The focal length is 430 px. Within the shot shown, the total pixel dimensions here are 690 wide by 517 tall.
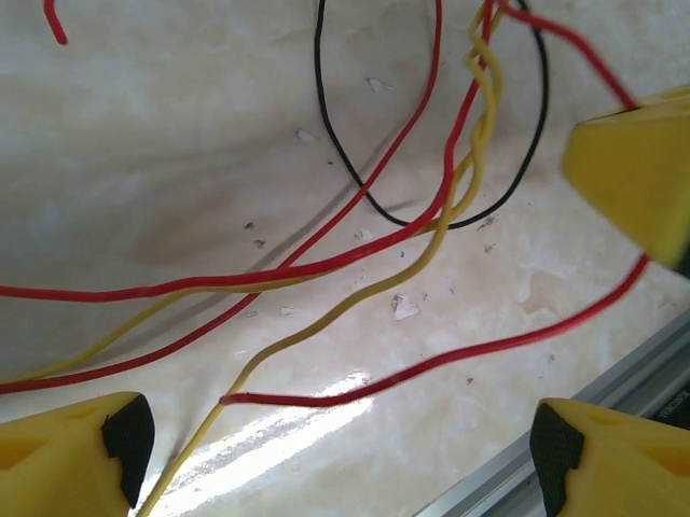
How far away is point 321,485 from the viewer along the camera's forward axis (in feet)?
0.62

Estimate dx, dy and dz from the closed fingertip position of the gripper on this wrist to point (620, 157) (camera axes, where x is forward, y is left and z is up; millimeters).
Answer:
(9, -68, 60)

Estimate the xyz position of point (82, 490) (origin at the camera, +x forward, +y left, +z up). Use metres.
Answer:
(0.072, 0.044, -0.039)

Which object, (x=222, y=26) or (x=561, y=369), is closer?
(x=222, y=26)

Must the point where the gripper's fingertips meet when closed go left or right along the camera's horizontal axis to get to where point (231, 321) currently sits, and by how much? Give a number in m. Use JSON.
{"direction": "left", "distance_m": 0.045}

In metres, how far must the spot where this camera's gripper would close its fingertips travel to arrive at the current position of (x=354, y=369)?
0.11

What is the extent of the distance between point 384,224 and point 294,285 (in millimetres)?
57

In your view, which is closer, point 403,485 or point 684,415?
point 403,485

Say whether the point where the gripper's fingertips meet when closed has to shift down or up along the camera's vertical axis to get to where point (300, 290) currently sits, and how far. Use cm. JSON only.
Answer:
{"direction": "up", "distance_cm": 2.2}

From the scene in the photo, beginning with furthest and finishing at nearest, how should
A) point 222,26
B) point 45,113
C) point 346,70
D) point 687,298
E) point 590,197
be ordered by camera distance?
point 687,298 → point 346,70 → point 222,26 → point 45,113 → point 590,197

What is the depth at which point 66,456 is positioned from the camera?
6.7 cm

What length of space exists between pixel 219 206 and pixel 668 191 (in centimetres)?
14.8

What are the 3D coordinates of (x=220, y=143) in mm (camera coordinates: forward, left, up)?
(177, 49, 50)

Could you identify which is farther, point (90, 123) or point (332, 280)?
point (332, 280)

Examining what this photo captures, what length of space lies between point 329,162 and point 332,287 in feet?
0.19

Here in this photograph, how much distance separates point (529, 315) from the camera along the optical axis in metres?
0.26

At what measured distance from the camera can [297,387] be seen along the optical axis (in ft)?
0.61

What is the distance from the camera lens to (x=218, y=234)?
0.17 meters

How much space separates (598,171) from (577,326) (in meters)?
0.21

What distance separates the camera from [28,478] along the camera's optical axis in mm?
60

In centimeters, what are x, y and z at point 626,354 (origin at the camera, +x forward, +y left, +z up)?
(30.9, -21.3, -6.9)

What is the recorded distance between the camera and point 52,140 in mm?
149

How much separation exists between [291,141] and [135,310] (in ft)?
0.32

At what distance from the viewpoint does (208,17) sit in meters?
0.18

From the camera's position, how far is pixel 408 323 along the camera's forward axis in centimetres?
21.7

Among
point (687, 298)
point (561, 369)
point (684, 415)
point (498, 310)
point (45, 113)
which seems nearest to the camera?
point (45, 113)

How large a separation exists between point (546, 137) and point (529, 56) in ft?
0.18
